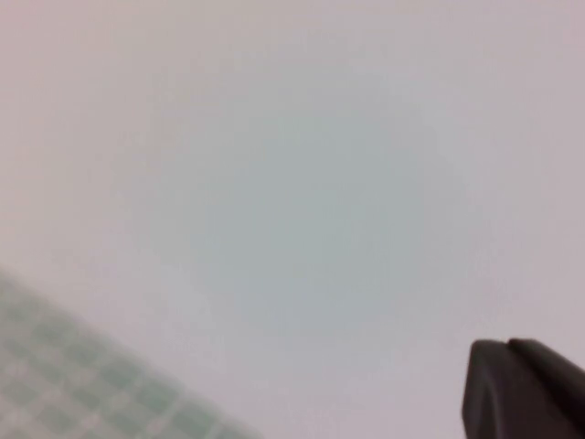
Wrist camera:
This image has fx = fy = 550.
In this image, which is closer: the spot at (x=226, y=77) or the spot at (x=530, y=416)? spot at (x=530, y=416)
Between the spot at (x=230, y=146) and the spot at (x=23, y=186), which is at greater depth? spot at (x=23, y=186)
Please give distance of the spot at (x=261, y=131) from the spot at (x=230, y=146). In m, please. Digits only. 0.029
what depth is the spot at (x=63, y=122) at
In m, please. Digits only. 0.457
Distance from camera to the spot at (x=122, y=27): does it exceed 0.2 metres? Yep.
